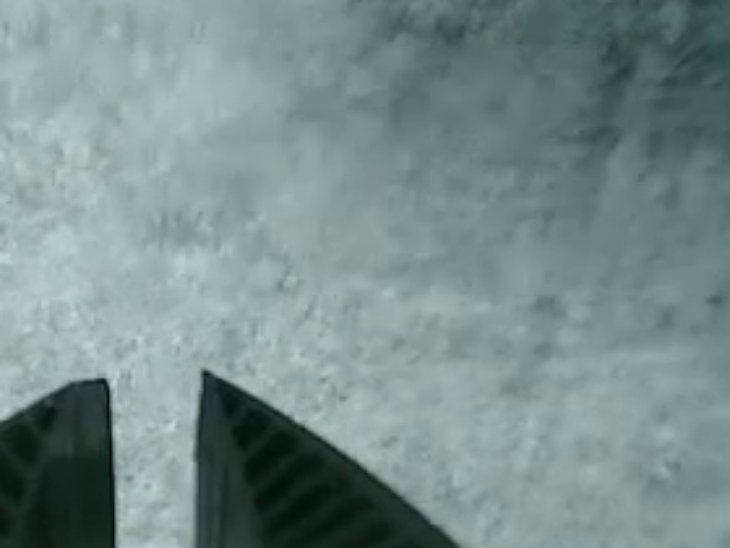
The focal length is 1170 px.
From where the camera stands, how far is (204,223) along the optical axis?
19.7 centimetres

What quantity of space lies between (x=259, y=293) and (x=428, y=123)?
0.131 ft

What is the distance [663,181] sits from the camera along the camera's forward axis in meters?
0.198

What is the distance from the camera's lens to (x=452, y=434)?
0.681 feet

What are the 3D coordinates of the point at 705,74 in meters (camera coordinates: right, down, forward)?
(0.052, -0.031, 0.193)

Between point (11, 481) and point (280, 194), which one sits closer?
point (11, 481)

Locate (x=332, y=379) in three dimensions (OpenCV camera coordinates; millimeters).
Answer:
(-6, 18, 205)

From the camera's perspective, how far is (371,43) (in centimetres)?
19.0

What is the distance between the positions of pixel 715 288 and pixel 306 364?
0.067 meters

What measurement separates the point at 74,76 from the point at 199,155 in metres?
0.025

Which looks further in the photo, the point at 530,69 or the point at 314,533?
the point at 530,69

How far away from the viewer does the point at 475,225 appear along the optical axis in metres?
0.198

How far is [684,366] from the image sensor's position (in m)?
0.205

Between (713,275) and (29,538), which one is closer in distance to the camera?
(29,538)

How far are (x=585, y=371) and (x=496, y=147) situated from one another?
41mm

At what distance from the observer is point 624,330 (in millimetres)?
204

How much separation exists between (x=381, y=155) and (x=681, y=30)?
49 millimetres

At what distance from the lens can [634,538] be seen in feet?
0.699

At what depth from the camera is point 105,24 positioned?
0.188 metres

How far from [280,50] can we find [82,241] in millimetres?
47

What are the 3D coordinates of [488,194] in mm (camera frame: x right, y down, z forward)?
(20, -13, 197)
